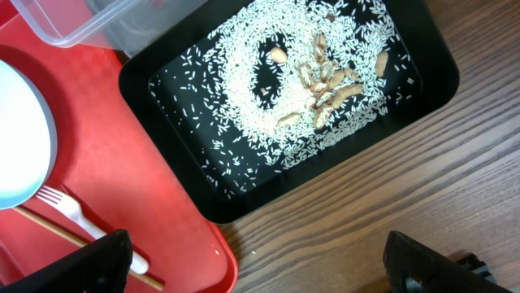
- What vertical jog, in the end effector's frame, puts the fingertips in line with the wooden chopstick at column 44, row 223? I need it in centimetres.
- It's 15.7 cm down.
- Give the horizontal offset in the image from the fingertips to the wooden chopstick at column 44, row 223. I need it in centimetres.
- It comes to 27.3 cm left.
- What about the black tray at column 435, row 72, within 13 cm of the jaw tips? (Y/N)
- N.
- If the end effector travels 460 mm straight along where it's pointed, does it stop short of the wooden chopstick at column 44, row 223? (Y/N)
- N.
